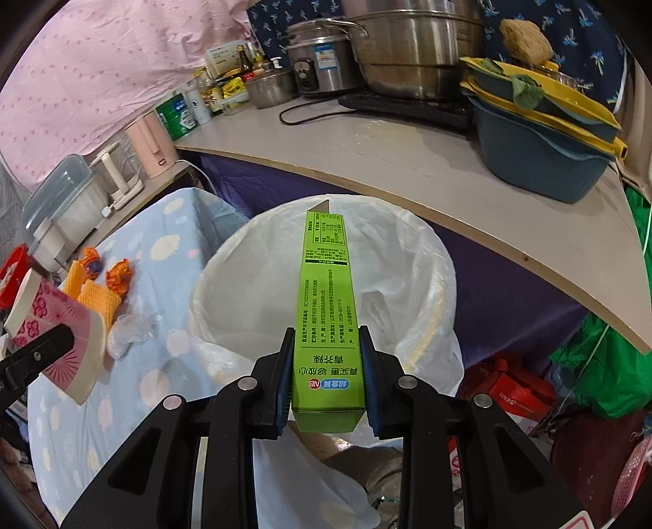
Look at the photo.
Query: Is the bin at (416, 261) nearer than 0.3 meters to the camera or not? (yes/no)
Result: Yes.
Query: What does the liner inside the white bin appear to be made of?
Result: Thin, translucent plastic
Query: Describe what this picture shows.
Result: A black gripper holds a narrow box over a lined bin, with a cluttered kitchen counter behind it and a table covered in a spotted cloth to the left.
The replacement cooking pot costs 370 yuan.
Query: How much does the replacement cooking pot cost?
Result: It costs 370 yuan.
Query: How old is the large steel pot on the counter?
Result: The photo can't show how old the pot is.
